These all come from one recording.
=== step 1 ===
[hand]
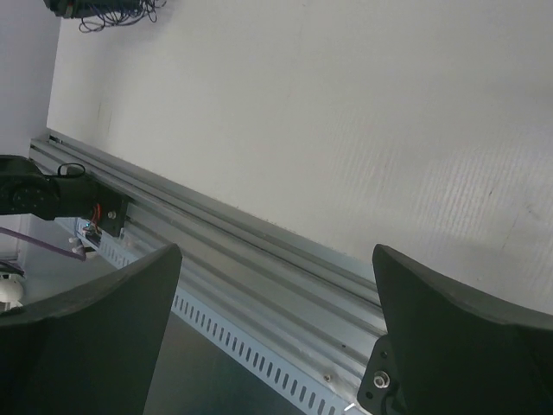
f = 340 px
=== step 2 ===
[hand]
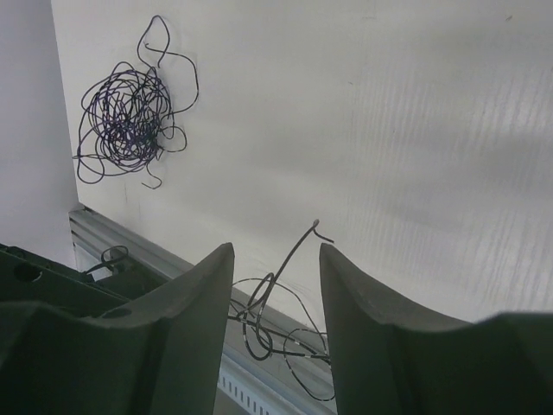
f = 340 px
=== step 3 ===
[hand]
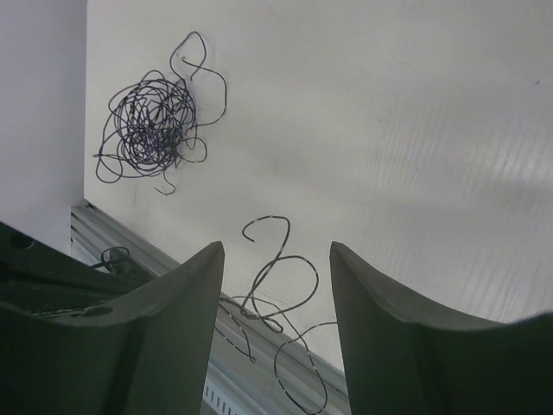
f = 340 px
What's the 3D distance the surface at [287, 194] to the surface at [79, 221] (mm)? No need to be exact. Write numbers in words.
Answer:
five hundred sixty-three millimetres
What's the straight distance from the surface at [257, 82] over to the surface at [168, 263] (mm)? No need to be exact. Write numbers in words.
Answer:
two hundred eighty-seven millimetres
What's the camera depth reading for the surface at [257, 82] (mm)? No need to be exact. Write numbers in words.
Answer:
three hundred forty-five millimetres
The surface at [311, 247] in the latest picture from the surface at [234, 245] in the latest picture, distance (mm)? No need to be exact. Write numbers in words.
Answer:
one hundred eight millimetres
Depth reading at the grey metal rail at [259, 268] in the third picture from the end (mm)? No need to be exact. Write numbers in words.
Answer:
three hundred seventy-one millimetres
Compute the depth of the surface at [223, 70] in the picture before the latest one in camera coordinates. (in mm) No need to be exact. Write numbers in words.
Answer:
three hundred thirty-four millimetres
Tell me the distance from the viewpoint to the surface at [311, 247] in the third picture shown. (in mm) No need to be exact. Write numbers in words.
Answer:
three hundred twenty-one millimetres
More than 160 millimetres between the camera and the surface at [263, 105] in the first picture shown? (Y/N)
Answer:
Y
